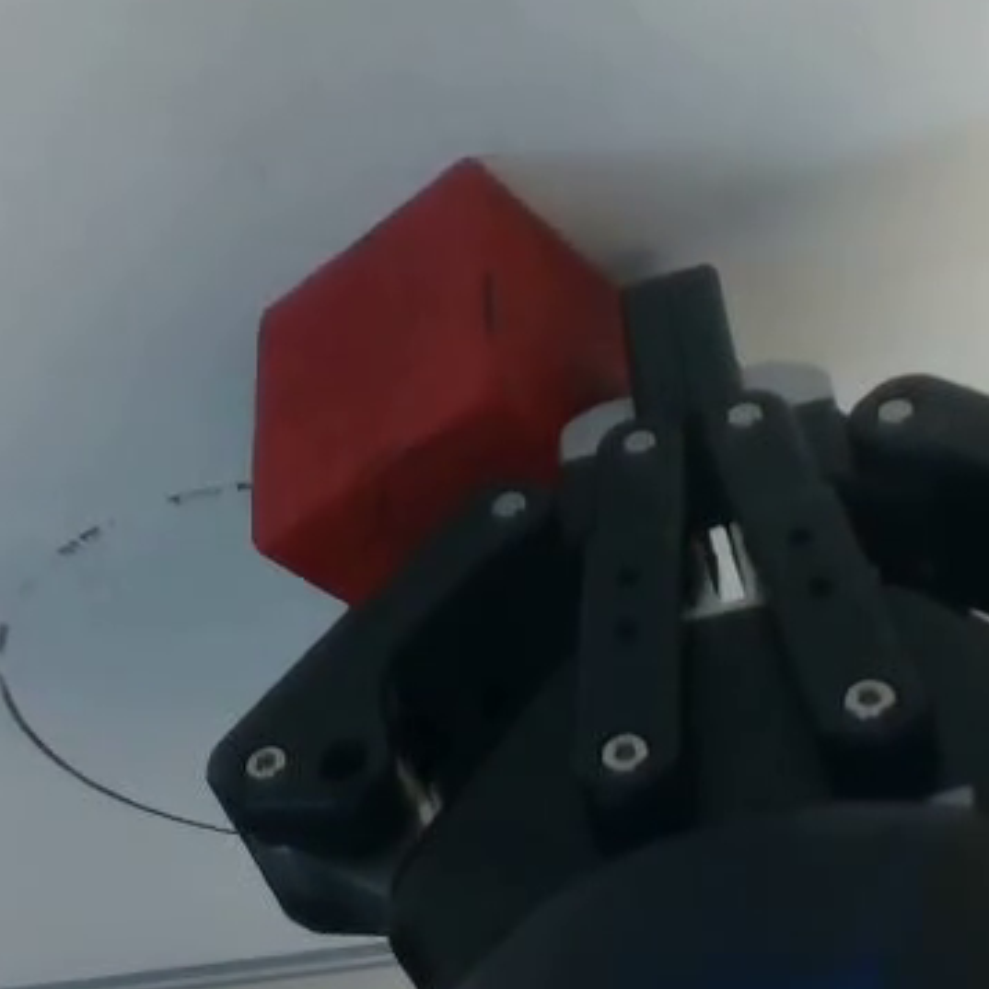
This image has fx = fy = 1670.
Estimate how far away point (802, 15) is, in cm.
24.0
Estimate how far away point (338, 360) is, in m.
0.27
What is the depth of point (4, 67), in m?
0.24
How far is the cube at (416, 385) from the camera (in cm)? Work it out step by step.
Real size ≈ 6.6 cm
Endpoints: (252, 512), (585, 257)
Apparent size = √((585 - 252)² + (512 - 257)²) = 419 px
Depth = focal length × real size / apparent size = 1670 × 6.6 / 419 = 26.3 cm
